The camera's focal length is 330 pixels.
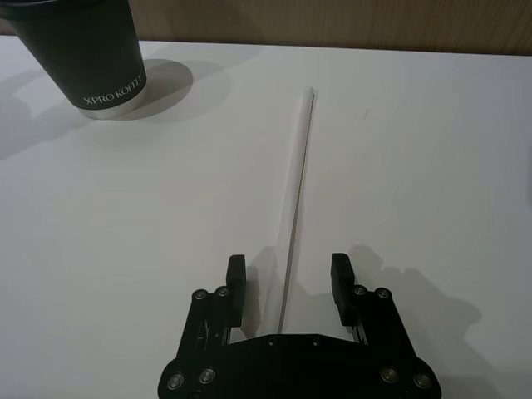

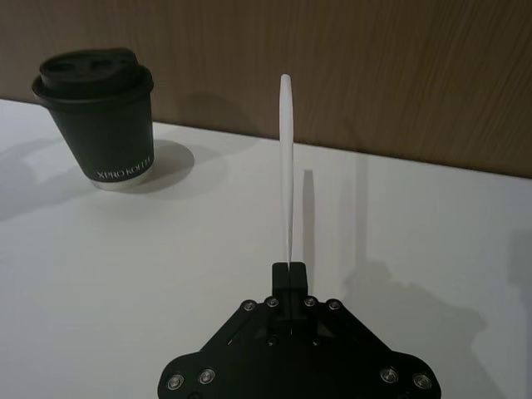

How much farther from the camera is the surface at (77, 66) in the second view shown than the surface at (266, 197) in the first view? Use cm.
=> 3.4 cm.
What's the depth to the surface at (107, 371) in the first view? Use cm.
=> 15.2 cm.
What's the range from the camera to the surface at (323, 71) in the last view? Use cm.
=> 33.6 cm.
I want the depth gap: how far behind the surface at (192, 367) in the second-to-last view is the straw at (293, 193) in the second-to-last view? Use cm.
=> 10.7 cm.
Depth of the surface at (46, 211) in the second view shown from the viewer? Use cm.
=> 26.3 cm.
